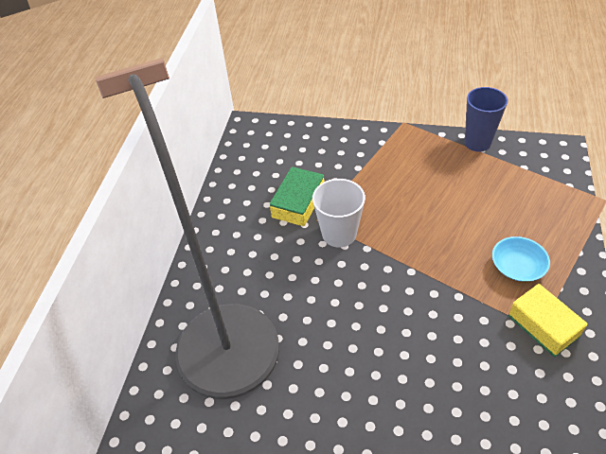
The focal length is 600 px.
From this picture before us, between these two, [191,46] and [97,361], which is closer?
[97,361]

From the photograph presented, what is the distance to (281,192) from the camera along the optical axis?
44.99 inches

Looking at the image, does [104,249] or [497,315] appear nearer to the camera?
[104,249]

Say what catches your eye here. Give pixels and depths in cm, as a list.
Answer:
- cup [483,120]: 116.5 cm
- sponge [295,196]: 113.4 cm

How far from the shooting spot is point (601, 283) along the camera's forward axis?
40.07 inches

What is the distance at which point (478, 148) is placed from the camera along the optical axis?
122.9cm

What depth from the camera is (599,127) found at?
2.554 meters

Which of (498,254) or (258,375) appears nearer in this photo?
(258,375)

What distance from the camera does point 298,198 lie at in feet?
3.710

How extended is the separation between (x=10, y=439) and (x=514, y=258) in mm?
819

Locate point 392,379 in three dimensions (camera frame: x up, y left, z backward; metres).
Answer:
(-0.237, -0.139, -0.927)

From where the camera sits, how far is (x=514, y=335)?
0.964 meters

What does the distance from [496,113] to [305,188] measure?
0.395m

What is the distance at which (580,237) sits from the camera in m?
1.081

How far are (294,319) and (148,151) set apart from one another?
36.4 cm

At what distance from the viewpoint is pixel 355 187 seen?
1.064 metres

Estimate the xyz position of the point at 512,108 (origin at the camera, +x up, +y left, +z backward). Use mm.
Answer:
(529, -934, -2665)

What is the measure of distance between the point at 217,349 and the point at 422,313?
0.344 metres
